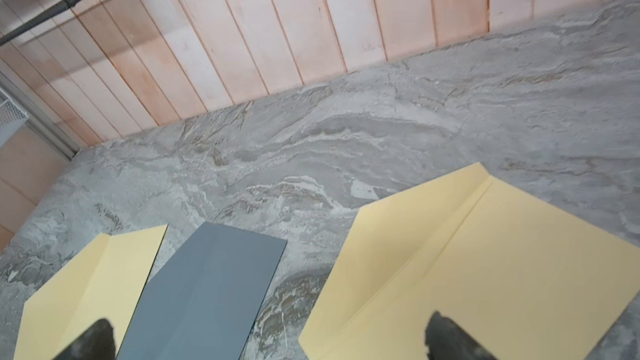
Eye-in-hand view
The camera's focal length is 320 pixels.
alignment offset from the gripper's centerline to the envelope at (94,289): Left 25.0 centimetres; down 26.1 centimetres.
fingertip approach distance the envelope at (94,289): 25.1 centimetres.
